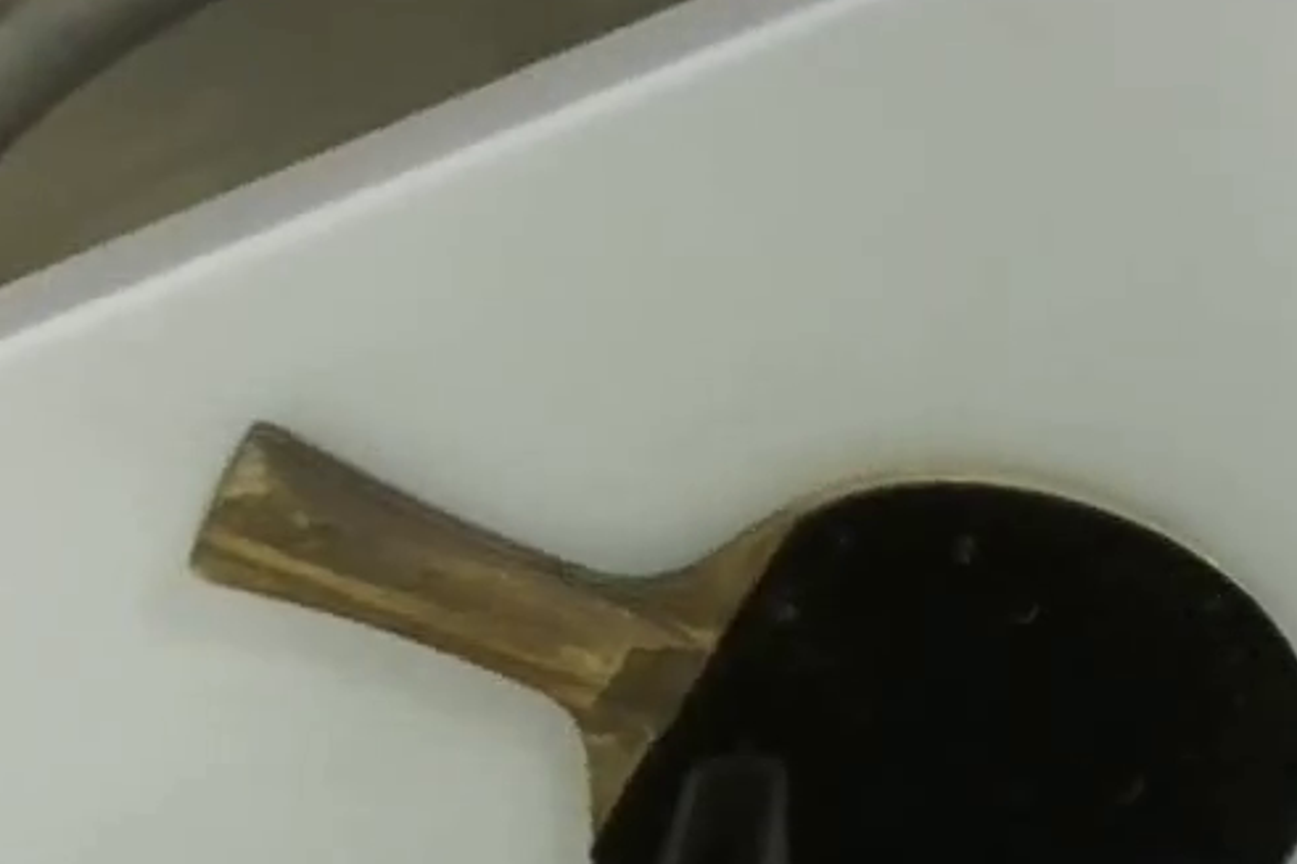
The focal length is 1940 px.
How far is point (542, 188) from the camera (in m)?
0.35
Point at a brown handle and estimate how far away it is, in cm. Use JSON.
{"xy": [320, 540], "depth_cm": 37.0}
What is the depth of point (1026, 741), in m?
0.43
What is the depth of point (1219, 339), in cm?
39.4
